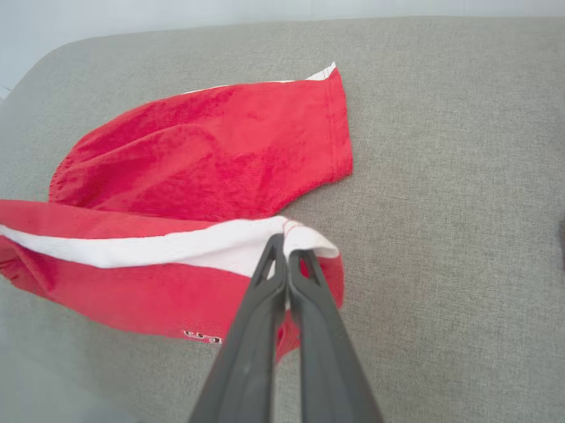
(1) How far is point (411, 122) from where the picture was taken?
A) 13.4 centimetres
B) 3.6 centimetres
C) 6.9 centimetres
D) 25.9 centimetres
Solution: D
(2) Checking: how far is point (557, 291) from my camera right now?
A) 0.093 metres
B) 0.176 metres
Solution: B
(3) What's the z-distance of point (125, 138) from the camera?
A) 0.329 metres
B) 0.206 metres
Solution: A
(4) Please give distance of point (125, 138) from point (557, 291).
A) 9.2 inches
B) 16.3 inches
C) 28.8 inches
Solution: B
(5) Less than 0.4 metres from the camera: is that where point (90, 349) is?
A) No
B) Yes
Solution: B
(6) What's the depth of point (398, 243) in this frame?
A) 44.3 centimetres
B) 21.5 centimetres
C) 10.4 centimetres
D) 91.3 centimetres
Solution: B
